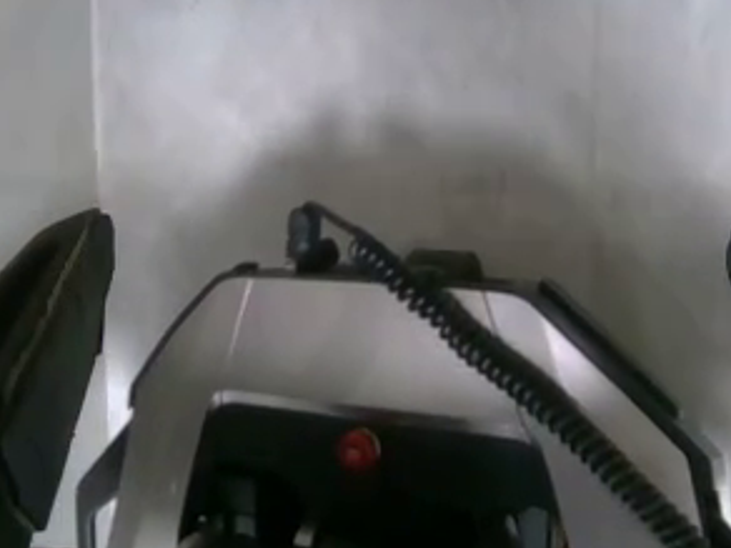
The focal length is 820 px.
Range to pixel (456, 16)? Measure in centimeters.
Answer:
~76.6cm
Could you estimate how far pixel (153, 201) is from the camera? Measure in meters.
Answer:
~0.936m
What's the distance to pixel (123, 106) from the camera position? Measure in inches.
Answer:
~36.8in
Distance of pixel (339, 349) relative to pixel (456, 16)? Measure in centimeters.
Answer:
~36.2cm
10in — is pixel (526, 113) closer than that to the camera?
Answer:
no
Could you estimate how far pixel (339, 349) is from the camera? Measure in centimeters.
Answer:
~58.7cm
